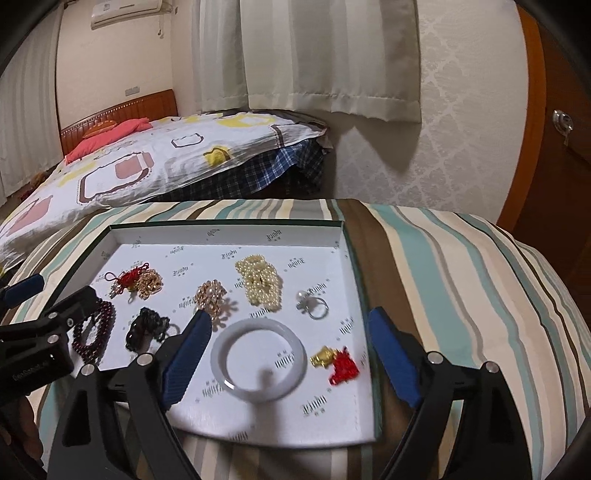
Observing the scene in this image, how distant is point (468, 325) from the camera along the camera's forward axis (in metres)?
0.163

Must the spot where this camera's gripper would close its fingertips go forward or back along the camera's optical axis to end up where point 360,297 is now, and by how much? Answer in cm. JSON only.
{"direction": "forward", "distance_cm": 4.1}

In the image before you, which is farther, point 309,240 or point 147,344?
point 309,240

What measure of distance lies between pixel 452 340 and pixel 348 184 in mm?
830

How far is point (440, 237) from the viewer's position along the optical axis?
266mm

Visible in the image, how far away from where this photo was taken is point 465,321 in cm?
16.8

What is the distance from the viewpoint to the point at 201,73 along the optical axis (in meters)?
1.042

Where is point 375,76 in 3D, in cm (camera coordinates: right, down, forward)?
(25.3, -51.8, 47.5)

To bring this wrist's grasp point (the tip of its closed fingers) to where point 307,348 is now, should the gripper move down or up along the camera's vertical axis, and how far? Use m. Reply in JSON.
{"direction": "down", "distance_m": 0.038}

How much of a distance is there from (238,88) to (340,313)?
1277 millimetres

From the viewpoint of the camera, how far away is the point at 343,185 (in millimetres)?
918

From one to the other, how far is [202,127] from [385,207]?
31.24 inches

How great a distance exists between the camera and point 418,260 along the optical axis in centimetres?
23.3

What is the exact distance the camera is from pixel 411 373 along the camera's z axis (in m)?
0.067

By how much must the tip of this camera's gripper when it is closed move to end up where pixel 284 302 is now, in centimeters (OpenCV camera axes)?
(-0.4, 0.9, 7.2)

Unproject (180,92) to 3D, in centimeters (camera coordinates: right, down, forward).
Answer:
(-118.0, -175.0, 178.3)

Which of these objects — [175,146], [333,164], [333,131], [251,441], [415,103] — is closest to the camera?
[251,441]

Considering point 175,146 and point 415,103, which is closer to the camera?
point 415,103

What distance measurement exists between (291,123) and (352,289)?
823 millimetres

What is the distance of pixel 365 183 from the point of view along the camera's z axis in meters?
0.827

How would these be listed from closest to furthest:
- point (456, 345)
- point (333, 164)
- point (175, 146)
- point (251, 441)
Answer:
1. point (251, 441)
2. point (456, 345)
3. point (175, 146)
4. point (333, 164)

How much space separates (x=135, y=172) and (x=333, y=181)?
782 millimetres

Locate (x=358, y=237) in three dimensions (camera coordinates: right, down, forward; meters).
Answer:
(0.085, -0.019, 0.269)

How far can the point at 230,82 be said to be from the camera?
0.942m

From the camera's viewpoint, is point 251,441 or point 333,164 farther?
point 333,164

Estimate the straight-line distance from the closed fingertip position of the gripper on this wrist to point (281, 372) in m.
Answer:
0.056

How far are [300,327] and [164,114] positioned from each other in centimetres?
275.7
